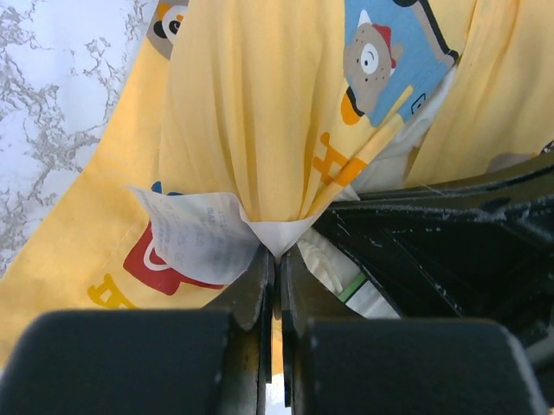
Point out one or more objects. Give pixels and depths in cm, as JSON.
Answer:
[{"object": "pillowcase", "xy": [250, 111], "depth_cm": 11.5}, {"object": "white care label", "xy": [195, 238], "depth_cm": 13.1}]

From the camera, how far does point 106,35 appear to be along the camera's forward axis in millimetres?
189

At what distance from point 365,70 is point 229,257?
8.6 cm

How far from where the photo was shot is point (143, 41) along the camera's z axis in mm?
192

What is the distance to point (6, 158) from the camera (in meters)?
0.17

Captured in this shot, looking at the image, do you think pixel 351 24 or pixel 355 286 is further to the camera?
pixel 355 286

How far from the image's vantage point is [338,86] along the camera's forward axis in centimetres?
12.0

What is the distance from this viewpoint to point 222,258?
133 mm

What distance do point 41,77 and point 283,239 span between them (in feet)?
0.53

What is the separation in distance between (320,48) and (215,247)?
0.08 meters

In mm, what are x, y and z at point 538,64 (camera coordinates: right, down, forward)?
(106, -60, 139)

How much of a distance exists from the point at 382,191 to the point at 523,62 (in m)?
0.08

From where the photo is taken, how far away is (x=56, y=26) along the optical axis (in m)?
0.18

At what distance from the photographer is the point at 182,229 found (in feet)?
0.43

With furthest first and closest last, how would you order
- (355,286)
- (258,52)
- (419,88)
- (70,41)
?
(70,41)
(355,286)
(419,88)
(258,52)

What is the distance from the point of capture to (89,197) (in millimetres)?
173

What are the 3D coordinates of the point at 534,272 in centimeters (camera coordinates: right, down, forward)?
(7.5, 1.9, 9.9)

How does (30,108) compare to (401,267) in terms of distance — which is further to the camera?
(30,108)
